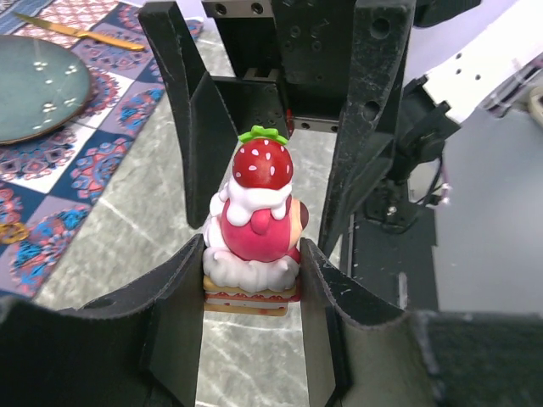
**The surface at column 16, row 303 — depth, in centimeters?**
3.8 cm

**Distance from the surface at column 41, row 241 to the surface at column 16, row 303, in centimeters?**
39.1 cm

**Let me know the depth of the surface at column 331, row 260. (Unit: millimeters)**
429 mm

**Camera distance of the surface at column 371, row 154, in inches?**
6.9 in

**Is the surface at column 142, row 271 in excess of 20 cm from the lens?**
Yes

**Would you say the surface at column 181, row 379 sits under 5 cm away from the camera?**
No

